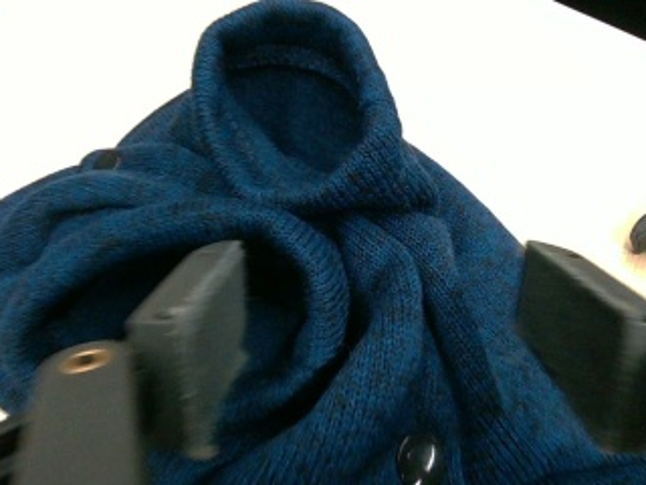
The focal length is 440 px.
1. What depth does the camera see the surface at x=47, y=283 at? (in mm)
Roughly 99 millimetres from the viewpoint.
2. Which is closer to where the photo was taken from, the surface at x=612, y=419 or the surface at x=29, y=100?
The surface at x=612, y=419, by the look of it.
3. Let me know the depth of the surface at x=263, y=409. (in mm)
Approximately 92 millimetres.
